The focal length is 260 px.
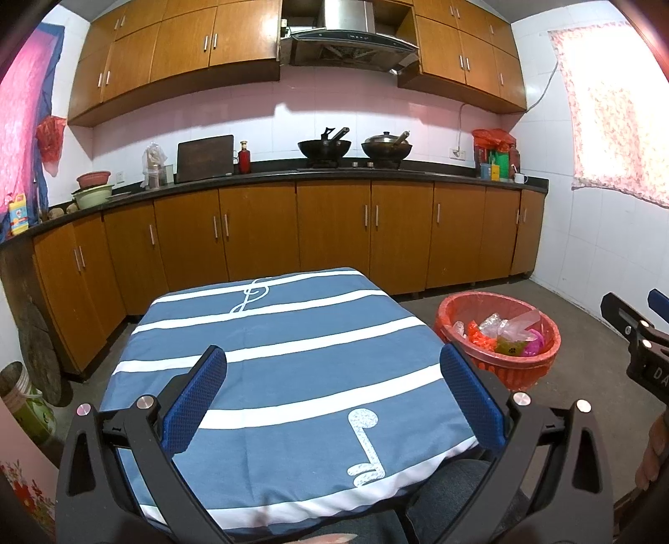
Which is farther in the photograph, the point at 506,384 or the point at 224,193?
the point at 224,193

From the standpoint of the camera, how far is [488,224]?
56.20 inches

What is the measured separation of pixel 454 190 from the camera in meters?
1.307

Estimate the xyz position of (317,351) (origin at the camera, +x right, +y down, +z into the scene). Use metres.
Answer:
(-0.026, 0.120, 0.377)

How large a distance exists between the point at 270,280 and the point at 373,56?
1.588 metres

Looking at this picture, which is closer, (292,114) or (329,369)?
(329,369)

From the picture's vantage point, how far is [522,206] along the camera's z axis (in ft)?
4.673

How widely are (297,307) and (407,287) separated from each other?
1.088 meters

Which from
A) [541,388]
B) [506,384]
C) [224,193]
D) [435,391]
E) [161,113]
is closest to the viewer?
[435,391]

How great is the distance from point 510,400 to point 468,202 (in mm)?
1554

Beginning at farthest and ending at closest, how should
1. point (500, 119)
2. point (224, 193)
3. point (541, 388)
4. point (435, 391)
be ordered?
point (500, 119) → point (224, 193) → point (541, 388) → point (435, 391)

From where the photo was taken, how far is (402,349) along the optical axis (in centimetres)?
37.2

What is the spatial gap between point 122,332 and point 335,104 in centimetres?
202.2

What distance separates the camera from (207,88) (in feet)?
4.117

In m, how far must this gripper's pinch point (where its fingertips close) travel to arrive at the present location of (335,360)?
0.242

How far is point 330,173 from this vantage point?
45.45 inches

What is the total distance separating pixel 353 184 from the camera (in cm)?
120.4

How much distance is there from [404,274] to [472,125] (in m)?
1.507

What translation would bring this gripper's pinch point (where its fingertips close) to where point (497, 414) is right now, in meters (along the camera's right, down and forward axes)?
(0.051, 0.010, -0.071)

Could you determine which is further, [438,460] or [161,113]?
[161,113]

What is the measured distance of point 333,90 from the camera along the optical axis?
1472mm

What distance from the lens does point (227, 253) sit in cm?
119.4

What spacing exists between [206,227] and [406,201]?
1.022m

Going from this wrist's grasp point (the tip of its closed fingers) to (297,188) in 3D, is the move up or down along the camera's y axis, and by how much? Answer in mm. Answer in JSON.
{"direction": "up", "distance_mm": 423}

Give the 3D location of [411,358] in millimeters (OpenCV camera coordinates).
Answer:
(111, 126, 348)

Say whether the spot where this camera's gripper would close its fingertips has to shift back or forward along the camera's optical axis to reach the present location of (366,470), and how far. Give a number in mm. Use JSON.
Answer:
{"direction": "forward", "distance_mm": 60}

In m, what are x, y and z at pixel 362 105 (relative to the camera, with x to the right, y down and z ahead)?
(0.197, -1.174, 1.543)
